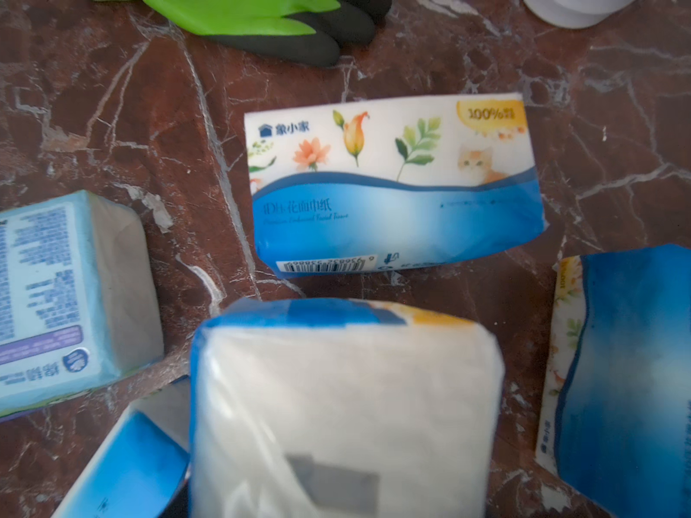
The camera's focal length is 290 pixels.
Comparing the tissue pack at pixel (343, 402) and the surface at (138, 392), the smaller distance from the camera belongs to the tissue pack at pixel (343, 402).
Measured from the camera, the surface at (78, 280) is 14.1 cm away.
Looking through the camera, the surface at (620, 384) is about 16.5 cm away.
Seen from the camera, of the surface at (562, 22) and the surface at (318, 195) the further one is the surface at (562, 22).
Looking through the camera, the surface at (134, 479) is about 12.2 cm away.
